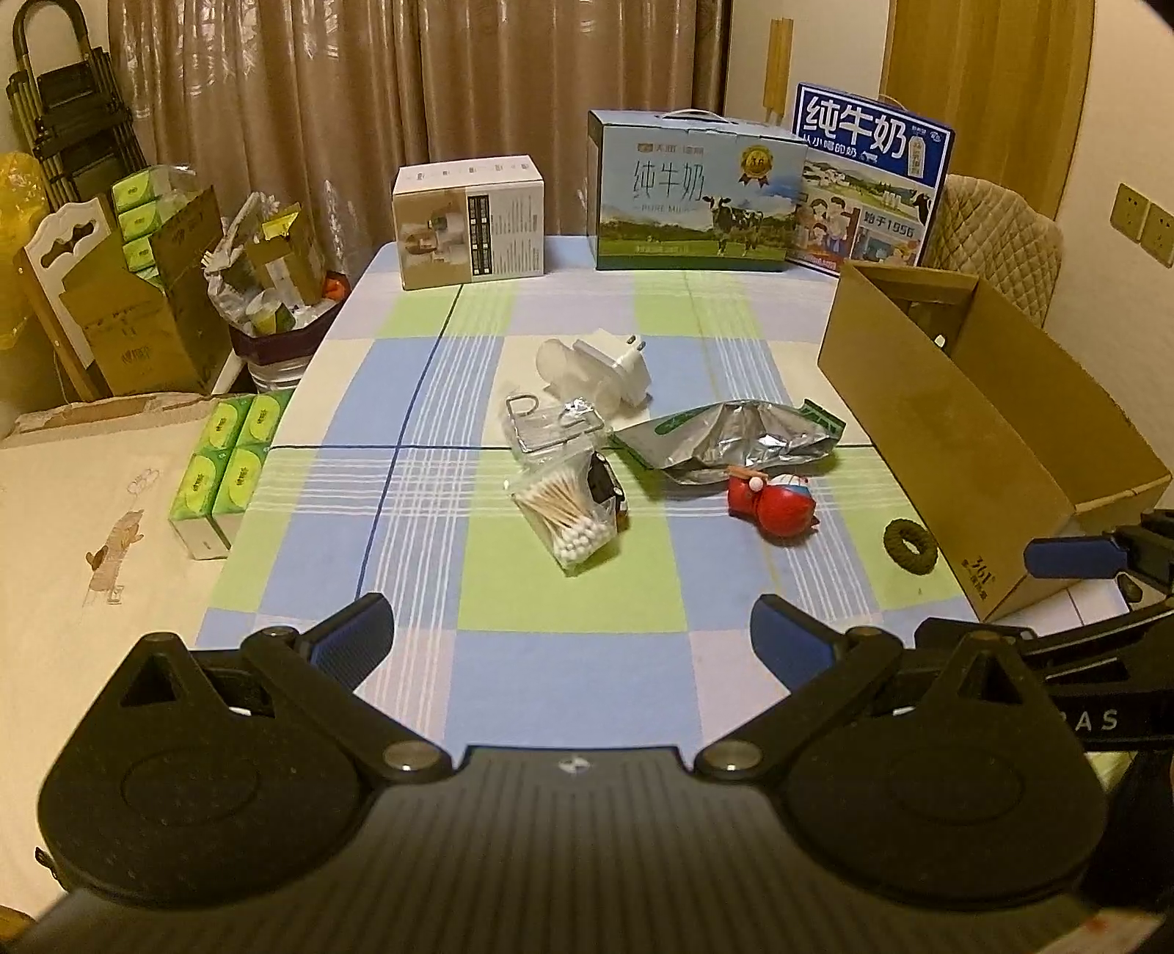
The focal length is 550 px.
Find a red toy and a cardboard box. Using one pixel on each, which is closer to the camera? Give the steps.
Red toy: at (780, 505), depth ≈ 36.5 cm
Cardboard box: at (467, 216), depth ≈ 59.1 cm
Comparison: 36.5 < 59.1
Closer to the camera: red toy
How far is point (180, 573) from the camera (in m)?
0.645
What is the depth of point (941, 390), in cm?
35.3
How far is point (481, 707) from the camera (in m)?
0.296
